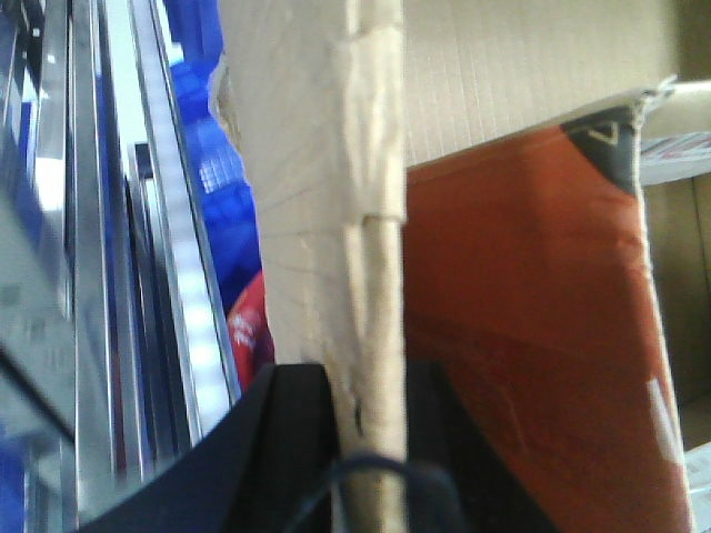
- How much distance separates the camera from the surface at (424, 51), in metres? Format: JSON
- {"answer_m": 0.290}
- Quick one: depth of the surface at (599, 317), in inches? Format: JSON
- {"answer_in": 5.2}
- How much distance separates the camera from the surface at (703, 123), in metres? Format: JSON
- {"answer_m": 0.163}
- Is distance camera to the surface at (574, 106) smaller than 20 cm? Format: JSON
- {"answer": false}
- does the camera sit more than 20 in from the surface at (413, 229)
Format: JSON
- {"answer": false}
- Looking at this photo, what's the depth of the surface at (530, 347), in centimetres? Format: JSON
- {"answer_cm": 16.2}
